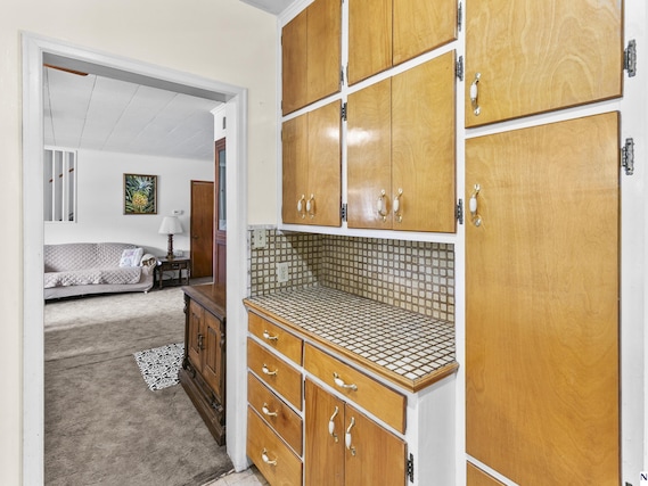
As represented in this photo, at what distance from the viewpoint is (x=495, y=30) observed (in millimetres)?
997

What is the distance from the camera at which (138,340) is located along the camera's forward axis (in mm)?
4029

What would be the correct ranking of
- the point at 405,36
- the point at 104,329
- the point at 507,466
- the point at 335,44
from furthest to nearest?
1. the point at 104,329
2. the point at 335,44
3. the point at 405,36
4. the point at 507,466

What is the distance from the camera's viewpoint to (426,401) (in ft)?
3.42

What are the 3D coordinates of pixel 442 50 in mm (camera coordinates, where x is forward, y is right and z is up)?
(1163, 398, 646)

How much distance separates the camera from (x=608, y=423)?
2.60 feet

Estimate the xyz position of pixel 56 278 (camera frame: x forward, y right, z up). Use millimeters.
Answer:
(5545, -4190, -552)

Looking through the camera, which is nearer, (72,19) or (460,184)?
(460,184)

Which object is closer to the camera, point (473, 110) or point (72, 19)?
point (473, 110)

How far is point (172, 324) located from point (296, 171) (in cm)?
361

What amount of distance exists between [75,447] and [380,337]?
2.09 metres

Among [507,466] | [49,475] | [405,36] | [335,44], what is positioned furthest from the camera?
[49,475]

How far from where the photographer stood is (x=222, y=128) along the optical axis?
13.6 feet

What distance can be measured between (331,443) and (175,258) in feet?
21.6

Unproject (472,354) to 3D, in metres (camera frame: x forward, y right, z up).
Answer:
(1.08, 0.46, -0.35)

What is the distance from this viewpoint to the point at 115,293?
629cm

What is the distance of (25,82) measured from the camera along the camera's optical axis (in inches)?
52.6

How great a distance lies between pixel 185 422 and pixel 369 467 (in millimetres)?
1744

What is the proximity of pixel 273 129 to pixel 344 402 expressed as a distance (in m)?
1.50

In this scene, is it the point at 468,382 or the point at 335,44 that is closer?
the point at 468,382

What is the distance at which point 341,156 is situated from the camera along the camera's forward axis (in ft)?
5.28

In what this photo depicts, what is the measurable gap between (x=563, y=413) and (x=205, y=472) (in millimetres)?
1862

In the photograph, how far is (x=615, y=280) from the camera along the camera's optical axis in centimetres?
78
